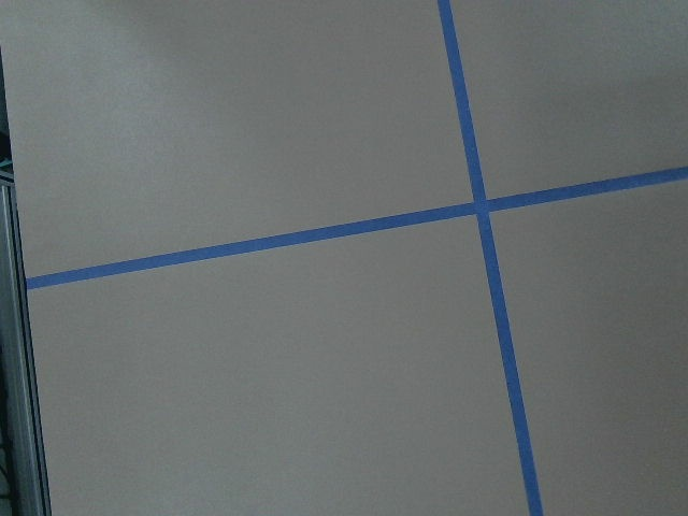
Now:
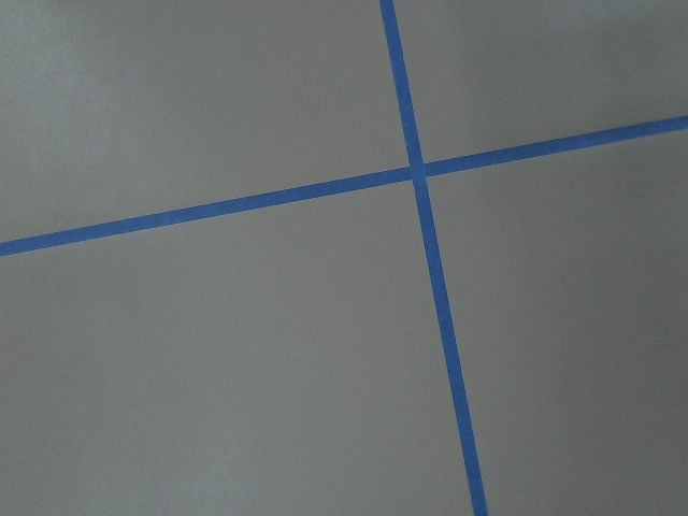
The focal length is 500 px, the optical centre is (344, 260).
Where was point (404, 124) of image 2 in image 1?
[469, 164]
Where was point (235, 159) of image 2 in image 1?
[317, 194]
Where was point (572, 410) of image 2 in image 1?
[624, 428]
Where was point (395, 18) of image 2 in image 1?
[461, 71]
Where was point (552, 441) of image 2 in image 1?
[605, 457]
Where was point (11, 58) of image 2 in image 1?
[125, 105]
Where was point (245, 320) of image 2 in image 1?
[323, 337]
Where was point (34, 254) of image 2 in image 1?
[140, 274]
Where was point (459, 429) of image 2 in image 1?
[518, 443]
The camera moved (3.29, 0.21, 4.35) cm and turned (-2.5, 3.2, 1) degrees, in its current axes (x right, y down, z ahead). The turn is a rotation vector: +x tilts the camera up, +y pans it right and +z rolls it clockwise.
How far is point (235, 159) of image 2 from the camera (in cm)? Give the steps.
Match in image 1: (317, 194)
Lens distortion: small
Without the rotation = (317, 194) rotated by (2.5, -3.2, -1) degrees = (287, 172)
Parallax in x = 287 - 235 = 52 px
Pixels from centre = 287 - 344 = -57 px
Depth = (focal length · move right - pixels from centre · move ahead) / parallax = (500 · 3.29 - (-57) · 4.35) / 52 = (1645 - (-247.95)) / 52 = 1892.95 / 52 = 36.4 cm
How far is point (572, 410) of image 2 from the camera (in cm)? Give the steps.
Match in image 1: (624, 428)
Lens distortion: small
Without the rotation = (624, 428) rotated by (2.5, -3.2, -1) degrees = (588, 395)
Parallax in x = 588 - 572 = 16 px
Pixels from centre = 588 - 344 = 244 px
Depth = (focal length · move right - pixels from centre · move ahead) / parallax = (500 · 3.29 - 244 · 4.35) / 16 = (1645 - 1061.4) / 16 = 583.6 / 16 = 36.5 cm
